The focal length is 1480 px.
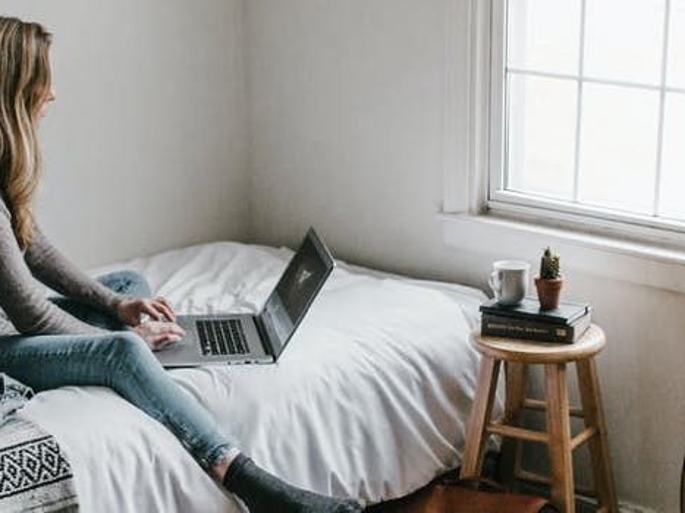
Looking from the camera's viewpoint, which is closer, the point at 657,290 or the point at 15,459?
the point at 15,459

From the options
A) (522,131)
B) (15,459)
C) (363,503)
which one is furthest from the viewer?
(522,131)

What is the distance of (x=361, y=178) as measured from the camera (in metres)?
3.94

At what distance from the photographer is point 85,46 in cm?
373

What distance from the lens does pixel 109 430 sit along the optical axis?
2.69 meters

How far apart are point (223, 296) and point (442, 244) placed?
60cm

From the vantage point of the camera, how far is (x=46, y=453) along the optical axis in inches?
101

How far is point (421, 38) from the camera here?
12.1 feet

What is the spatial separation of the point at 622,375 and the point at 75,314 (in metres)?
1.28

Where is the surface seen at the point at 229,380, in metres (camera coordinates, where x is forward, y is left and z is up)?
(2.97, 0.23, -0.25)

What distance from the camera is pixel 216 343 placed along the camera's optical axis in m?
3.17

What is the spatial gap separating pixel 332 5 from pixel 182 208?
0.70 m

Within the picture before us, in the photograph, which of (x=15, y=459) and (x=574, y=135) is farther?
(x=574, y=135)

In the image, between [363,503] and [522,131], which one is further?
[522,131]

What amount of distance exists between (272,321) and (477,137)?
30.0 inches

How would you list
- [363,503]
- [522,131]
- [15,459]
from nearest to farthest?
[15,459] → [363,503] → [522,131]

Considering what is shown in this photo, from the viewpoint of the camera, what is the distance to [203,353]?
3.09 metres

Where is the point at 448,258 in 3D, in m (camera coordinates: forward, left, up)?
(3.78, -0.27, -0.01)

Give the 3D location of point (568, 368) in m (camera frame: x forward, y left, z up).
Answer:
(3.55, -0.54, -0.27)

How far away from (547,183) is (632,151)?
27 cm

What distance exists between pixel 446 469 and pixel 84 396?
0.93m

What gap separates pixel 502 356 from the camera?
3104mm

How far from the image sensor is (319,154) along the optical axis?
403 cm
